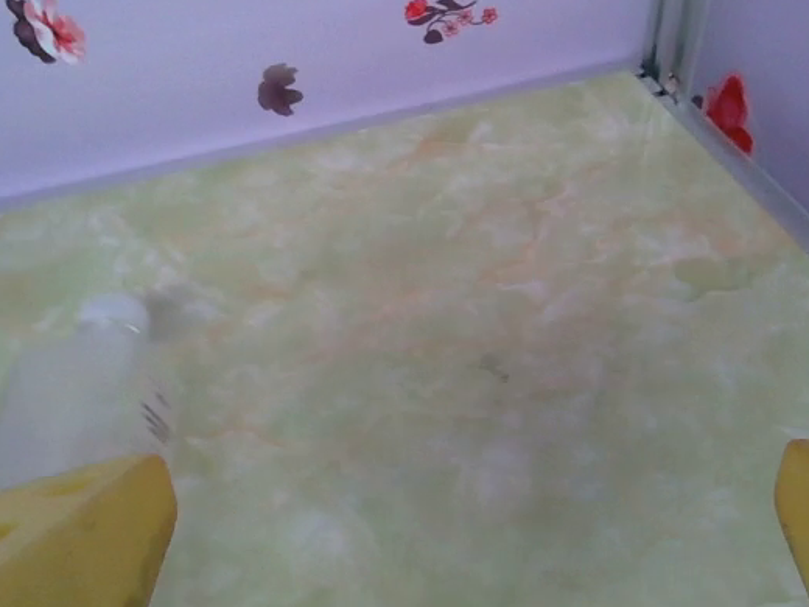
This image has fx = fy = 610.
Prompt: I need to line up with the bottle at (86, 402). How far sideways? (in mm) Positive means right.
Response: -185

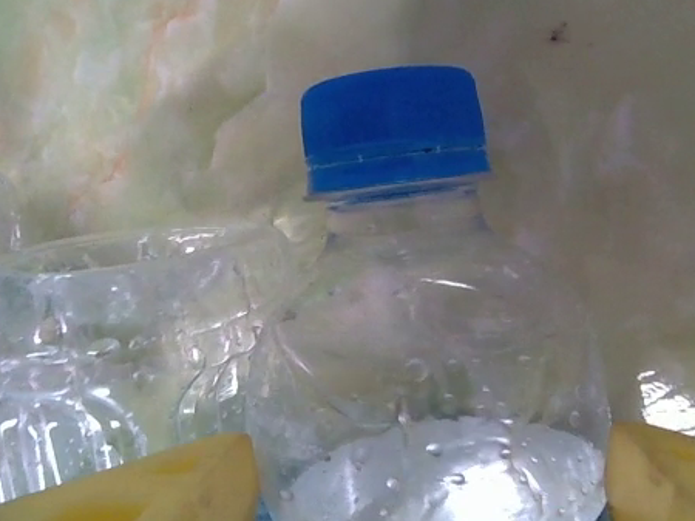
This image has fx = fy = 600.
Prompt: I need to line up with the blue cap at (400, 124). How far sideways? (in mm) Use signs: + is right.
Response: -5

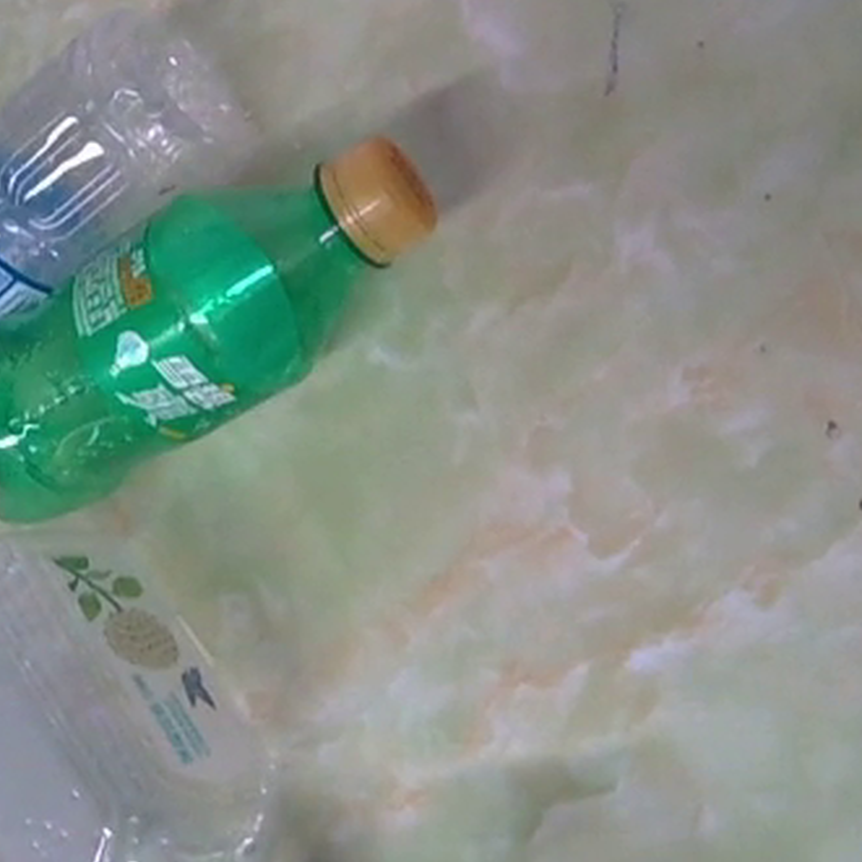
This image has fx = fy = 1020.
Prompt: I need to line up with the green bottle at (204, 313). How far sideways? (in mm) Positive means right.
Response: -58

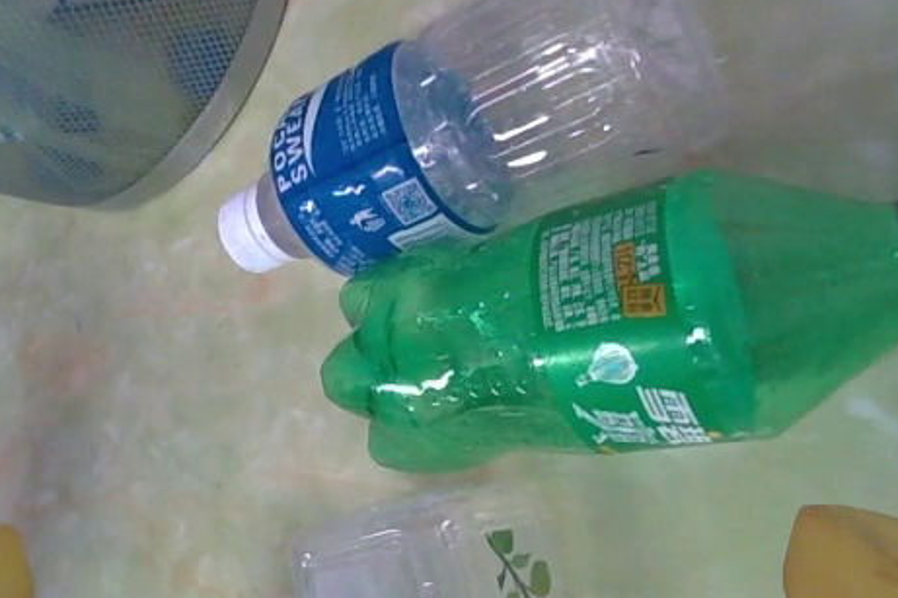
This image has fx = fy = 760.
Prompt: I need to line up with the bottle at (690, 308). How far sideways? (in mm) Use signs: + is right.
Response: 57

